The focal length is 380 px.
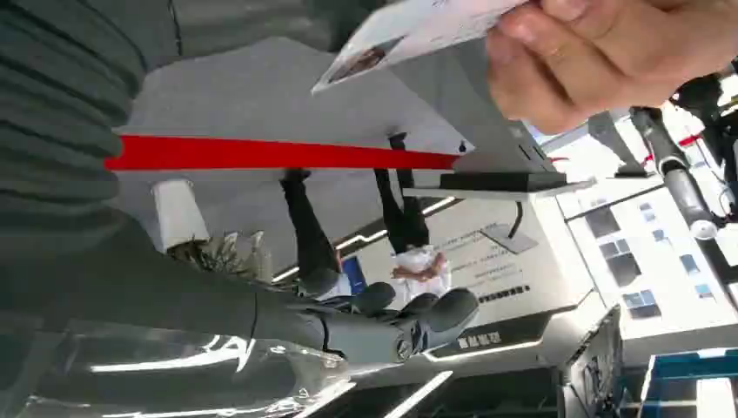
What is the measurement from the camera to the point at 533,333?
15.688 feet

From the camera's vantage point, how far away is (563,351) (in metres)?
4.638

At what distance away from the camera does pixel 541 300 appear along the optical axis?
480.2cm

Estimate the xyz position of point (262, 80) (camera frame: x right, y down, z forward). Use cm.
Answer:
(-51.6, -63.2, 180.8)

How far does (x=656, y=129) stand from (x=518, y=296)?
143.69 inches

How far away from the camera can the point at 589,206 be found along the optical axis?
5093mm

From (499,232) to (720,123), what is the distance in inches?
39.01

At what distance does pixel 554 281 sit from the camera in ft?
15.674

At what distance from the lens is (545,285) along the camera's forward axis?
15.762ft

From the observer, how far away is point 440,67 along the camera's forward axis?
97.9 centimetres

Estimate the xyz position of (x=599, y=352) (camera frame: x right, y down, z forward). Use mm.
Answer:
(1610, 986, 2616)

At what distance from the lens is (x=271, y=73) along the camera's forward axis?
5.835 feet

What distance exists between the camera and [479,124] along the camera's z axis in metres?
0.926

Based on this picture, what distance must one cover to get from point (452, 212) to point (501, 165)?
174.09 inches

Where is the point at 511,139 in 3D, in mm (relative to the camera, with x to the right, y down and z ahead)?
(333, -169, 883)

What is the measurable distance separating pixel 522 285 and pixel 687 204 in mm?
3536
